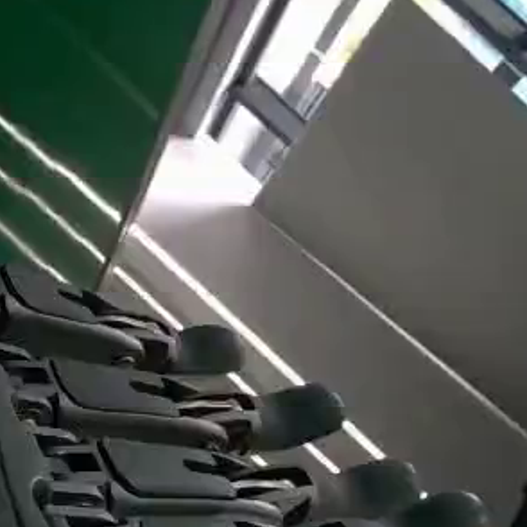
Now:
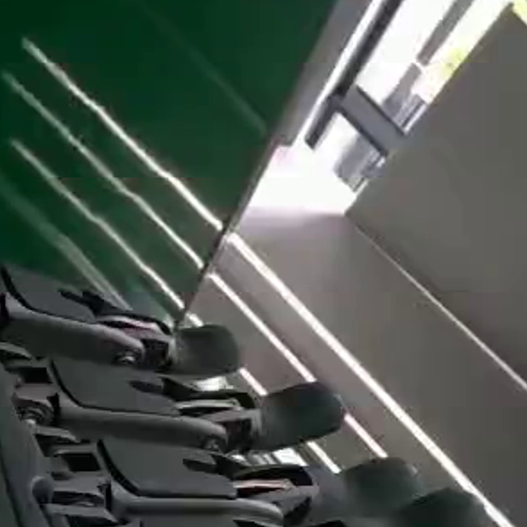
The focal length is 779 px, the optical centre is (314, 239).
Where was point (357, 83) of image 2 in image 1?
[257, 73]
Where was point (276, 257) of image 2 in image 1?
[183, 250]
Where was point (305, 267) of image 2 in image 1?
[213, 260]
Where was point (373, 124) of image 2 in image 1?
[274, 113]
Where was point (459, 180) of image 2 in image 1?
[363, 164]
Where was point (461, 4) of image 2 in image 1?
out of view
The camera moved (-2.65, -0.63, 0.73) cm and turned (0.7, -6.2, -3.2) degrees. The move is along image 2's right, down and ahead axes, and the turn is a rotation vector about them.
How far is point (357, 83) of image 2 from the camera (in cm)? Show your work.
Same point in image 1: (257, 73)
Lens distortion: small
With the camera's turn undone = (257, 73) rotated by (-0.7, 6.2, 3.2) degrees = (350, 83)
Parallax in x = 350 - 357 = -7 px, too small to triangulate
Depth: about 371.6 cm
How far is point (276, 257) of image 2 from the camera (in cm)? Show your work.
Same point in image 1: (183, 250)
Lens distortion: small
With the camera's turn undone = (183, 250) rotated by (-0.7, 6.2, 3.2) degrees = (268, 254)
Parallax in x = 268 - 276 = -8 px, too small to triangulate
Depth: about 373.7 cm
